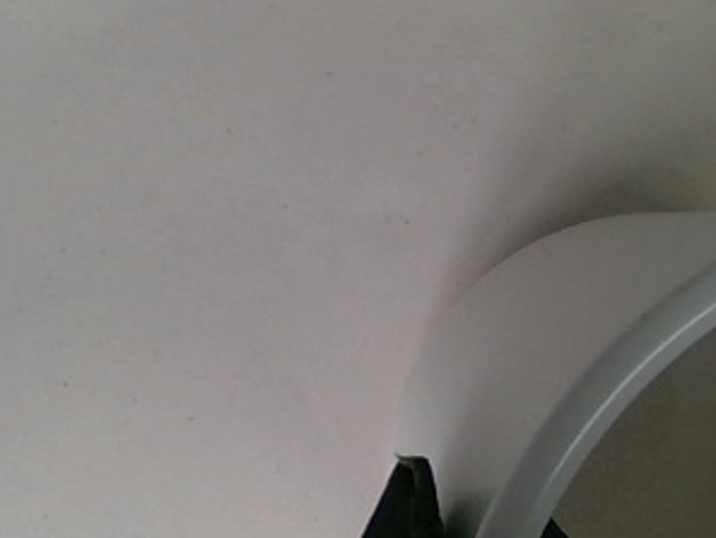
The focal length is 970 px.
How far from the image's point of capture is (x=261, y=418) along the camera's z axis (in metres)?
0.16

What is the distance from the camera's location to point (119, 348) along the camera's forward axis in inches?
6.40

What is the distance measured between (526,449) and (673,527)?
10.5 cm

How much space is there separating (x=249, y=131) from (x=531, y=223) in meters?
0.05

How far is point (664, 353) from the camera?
7.2 cm

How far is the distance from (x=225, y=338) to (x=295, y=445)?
0.02 metres

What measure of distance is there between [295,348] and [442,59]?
0.06 metres

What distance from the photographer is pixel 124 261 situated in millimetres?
163

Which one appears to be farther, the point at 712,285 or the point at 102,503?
the point at 102,503

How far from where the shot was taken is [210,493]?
164 mm

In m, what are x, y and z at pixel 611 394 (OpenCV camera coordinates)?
(0.019, 0.009, 0.072)

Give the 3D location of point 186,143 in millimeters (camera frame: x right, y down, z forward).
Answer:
(-29, -21, 163)

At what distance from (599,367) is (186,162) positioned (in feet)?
0.35

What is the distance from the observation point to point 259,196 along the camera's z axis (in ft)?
0.54

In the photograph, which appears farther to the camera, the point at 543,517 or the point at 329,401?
the point at 329,401

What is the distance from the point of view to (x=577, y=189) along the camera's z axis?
16.6cm

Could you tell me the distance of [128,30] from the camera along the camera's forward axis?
162mm

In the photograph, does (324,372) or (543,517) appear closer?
(543,517)

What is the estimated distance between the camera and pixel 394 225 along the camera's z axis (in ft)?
0.54

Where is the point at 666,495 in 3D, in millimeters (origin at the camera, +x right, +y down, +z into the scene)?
(53, 39, 165)

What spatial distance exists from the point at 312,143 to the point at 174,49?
0.092ft
